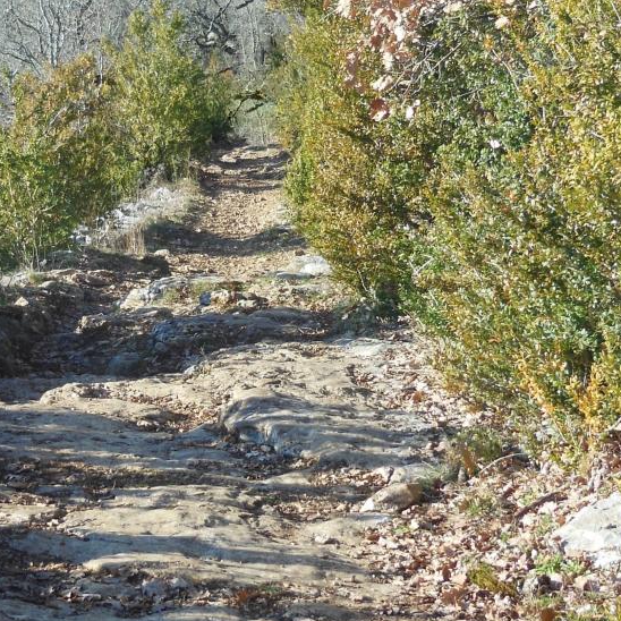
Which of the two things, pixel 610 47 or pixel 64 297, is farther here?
pixel 64 297

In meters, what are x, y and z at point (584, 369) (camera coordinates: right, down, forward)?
(1.56, 0.34, 5.67)

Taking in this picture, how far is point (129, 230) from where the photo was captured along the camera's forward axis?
1540 centimetres

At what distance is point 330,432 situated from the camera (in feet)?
23.1

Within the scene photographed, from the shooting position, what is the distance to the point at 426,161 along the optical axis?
9.14 meters

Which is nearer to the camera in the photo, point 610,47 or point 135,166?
point 610,47

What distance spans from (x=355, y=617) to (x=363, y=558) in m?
0.71

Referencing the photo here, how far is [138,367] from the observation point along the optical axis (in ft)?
30.0

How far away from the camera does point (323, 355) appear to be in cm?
883

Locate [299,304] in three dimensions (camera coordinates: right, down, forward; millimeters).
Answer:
(-128, -69, 10929)

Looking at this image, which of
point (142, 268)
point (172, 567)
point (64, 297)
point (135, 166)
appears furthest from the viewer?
point (135, 166)

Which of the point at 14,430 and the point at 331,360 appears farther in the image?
the point at 331,360

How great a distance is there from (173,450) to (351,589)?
6.95ft

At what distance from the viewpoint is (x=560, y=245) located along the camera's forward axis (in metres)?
5.75

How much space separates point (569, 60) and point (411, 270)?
2.69 metres

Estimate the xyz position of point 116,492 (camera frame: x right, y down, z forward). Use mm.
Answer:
(-1188, 1113, 5815)

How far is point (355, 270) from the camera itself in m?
9.90

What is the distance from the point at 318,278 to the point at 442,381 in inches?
171

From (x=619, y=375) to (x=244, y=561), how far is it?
2.11 m

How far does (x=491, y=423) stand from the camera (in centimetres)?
683

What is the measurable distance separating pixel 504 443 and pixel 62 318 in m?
5.74

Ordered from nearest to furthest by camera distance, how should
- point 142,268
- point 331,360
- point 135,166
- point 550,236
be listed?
point 550,236 < point 331,360 < point 142,268 < point 135,166

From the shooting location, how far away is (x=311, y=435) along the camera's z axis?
699 centimetres
